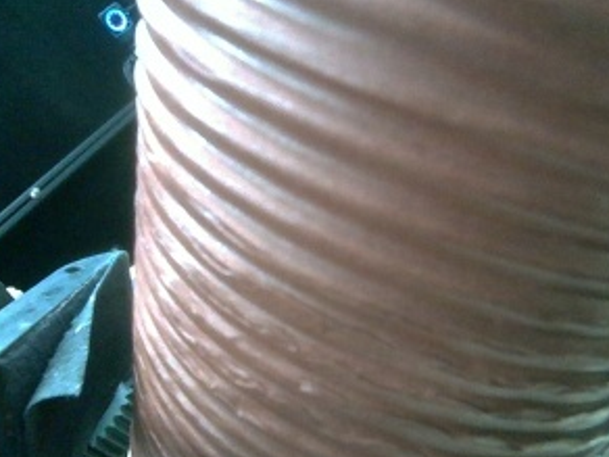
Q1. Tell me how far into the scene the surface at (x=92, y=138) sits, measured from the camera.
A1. 1.219 meters

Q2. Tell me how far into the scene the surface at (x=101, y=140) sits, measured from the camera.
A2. 1.229 meters

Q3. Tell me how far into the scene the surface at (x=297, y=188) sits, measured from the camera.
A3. 0.051 meters

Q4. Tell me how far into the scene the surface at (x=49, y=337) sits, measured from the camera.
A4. 0.066 meters

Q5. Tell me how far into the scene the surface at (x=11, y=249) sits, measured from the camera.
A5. 1.050 meters

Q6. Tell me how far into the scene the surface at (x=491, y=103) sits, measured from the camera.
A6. 0.044 meters

